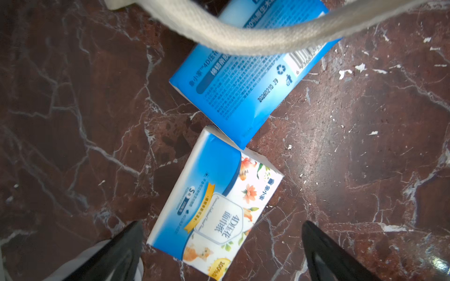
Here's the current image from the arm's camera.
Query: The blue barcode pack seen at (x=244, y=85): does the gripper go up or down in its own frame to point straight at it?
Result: Up
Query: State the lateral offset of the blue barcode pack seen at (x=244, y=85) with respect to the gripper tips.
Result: Right: 0.017 meters
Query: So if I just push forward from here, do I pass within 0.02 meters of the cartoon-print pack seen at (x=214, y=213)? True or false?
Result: False
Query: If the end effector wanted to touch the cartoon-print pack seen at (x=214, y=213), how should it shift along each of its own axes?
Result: Left: 0.009 meters, down: 0.043 meters, forward: 0.046 meters
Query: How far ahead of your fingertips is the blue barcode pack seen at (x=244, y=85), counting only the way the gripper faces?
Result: 0.078 meters
